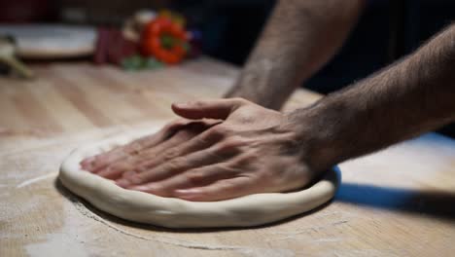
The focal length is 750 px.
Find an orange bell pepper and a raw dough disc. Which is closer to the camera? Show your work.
Orange bell pepper: at (164, 41), depth: about 133.3 cm
Raw dough disc: at (182, 207), depth: about 60.0 cm
Comparison: 60.0 < 133.3
Closer: raw dough disc
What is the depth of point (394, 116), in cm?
60.8
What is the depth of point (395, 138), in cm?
61.9
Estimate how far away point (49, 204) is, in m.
0.651
